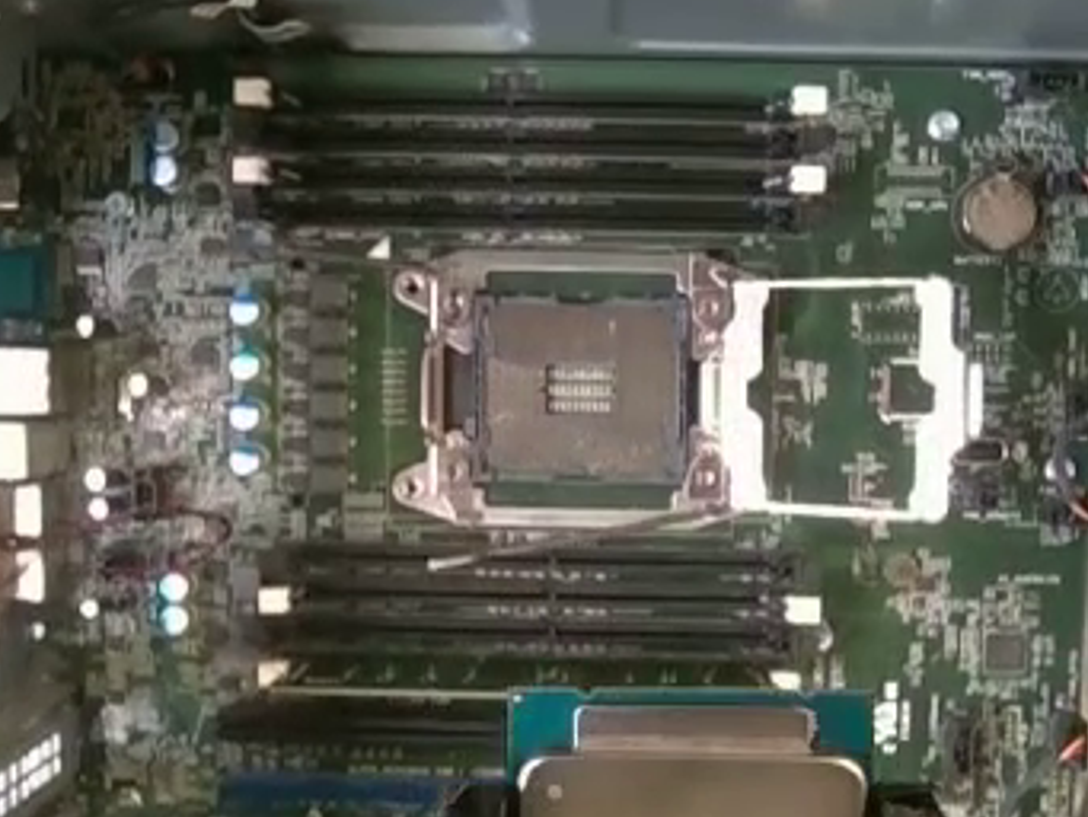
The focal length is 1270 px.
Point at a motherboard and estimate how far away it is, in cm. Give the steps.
Position in the image: (486, 378)
Endpoints: (68, 477), (1051, 477)
Apparent size = 1051 − 68 = 983 px
Physical size ≈ 27.7 cm
Distance from the camera = focal length × physical size ÷ apparent size = 1270 × 27.7 ÷ 983 = 35.8 cm
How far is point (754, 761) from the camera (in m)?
0.155
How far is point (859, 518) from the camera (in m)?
0.357
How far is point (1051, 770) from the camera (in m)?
0.363
